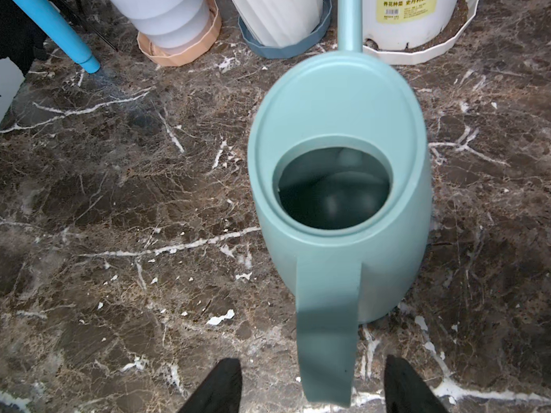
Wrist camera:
horizontal and vertical end effector correction for the pale green watering can @ (350,91) ... Right: 0.7 inches / up: 3.2 inches
the big white pot @ (161,1) side relative to gripper (left/right) ... Left
fingers to the big white pot @ (161,1) forward along the gripper's pointing direction ... 13.2 inches
the big white pot @ (161,1) vertical offset from gripper line, gripper frame ... Up: 6.4 inches
